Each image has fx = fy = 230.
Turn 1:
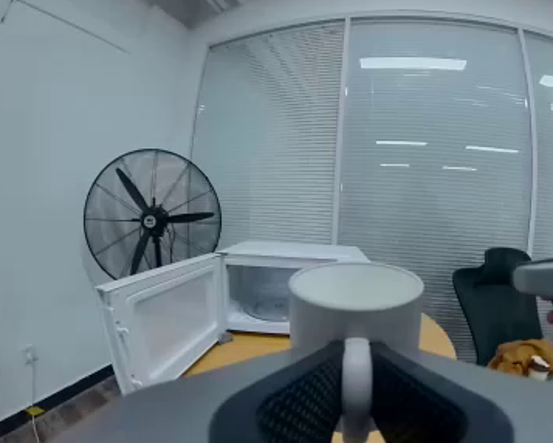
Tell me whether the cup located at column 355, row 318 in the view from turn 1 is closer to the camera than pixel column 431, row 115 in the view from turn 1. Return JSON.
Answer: {"value": true}
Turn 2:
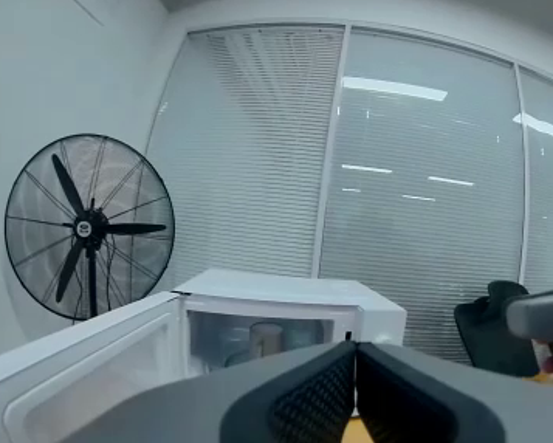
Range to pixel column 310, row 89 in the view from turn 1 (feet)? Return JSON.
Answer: {"value_ft": 4.3}
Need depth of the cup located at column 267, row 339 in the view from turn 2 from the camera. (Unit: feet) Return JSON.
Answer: {"value_ft": 1.7}
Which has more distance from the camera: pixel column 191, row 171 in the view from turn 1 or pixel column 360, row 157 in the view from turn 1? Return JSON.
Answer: {"value": "pixel column 191, row 171 in the view from turn 1"}
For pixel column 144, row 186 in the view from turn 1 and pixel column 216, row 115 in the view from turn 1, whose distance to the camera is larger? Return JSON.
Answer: {"value": "pixel column 216, row 115 in the view from turn 1"}
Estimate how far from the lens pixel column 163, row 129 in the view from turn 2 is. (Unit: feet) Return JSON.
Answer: {"value_ft": 4.6}
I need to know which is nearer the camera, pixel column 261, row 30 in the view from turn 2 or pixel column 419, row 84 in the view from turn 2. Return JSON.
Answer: {"value": "pixel column 419, row 84 in the view from turn 2"}
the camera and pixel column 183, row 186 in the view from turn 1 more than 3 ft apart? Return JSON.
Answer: {"value": true}
